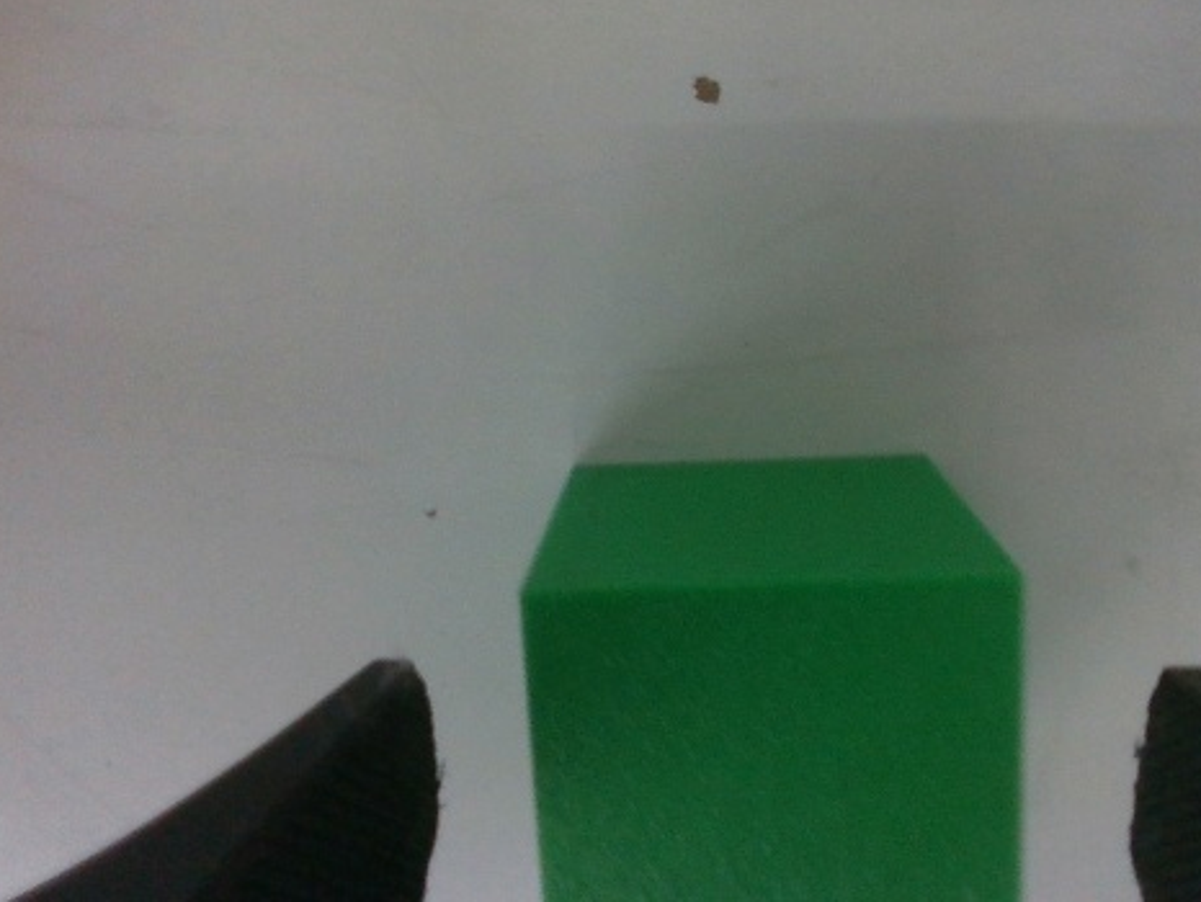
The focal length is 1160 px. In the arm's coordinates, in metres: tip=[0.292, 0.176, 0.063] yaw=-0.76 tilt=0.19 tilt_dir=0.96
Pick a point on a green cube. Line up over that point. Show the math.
Green cube: at (771, 671)
Going straight down, the gripper lands at: (789, 740)
Gap right in the picture ≈ -0.002 m
Gap up in the picture ≈ 0.008 m
Picture right, in the arm's axes = (cos(yaw), sin(yaw)) = (cos(-0.76), sin(-0.76)) = (0.725, -0.689)
Picture up, in the arm's axes = (-sin(yaw), cos(yaw)) = (0.689, 0.725)
Move = gap right · picture right + gap up · picture up = -0.002 · (0.725, -0.689) + 0.008 · (0.689, 0.725) = (0.004, 0.007) m
Target = tip + move = (0.292, 0.176) + (0.004, 0.007) = (0.296, 0.183) m
Distance to move = √(0.004² + 0.007²) = 0.008 m
Lined up already (within 0.02 m)? 0.008 < 0.02, so yes
